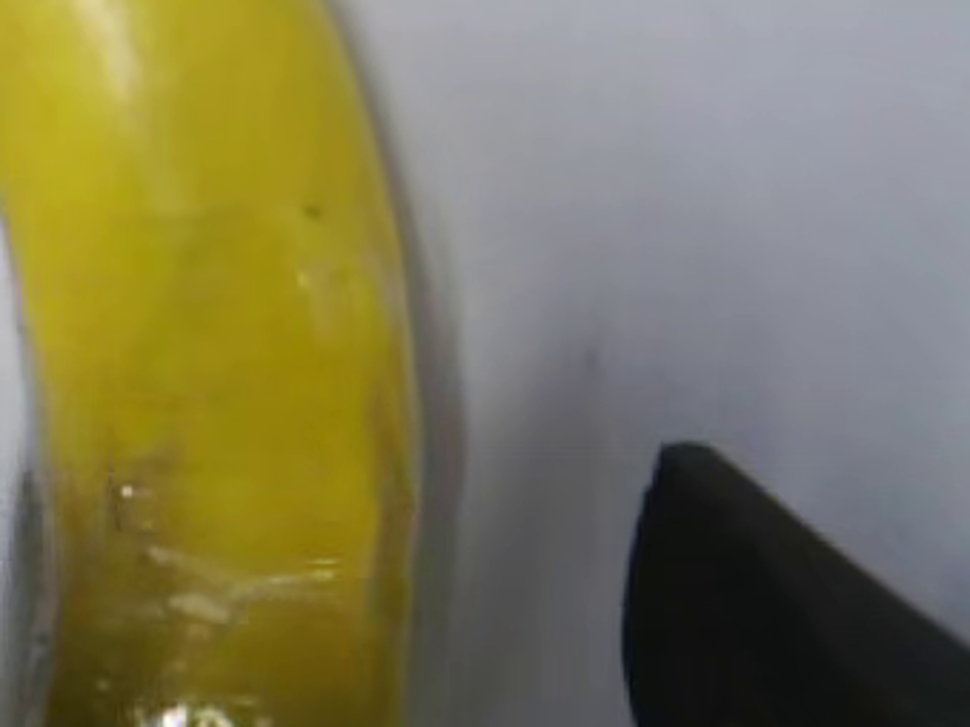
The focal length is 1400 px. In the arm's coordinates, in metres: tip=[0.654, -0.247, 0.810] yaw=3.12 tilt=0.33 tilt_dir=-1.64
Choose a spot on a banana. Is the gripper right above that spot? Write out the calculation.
Banana: pixel (201, 304)
Spot straight below the gripper: (290, 577)
Error right in the image ≈ -0.008 m
Error up in the image ≈ 0.024 m
Image right, in the arm's axes = (cos(yaw), sin(yaw)) = (cos(3.12), sin(3.12)) = (-1.000, 0.022)
Image up, in the arm's axes = (-sin(yaw), cos(yaw)) = (-0.022, -1.000)
Move = error right * image right + error up * image up = -0.008 * (-1.000, 0.022) + 0.024 * (-0.022, -1.000) = (0.007, -0.024) m
Goal = tip + move = (0.654, -0.247) + (0.007, -0.024) = (0.661, -0.271) m
Distance to move = sqrt(0.007^2 + (-0.024)^2) = 0.025 m
Lined up (within 0.02 m)? 0.025 >= 0.02, so no
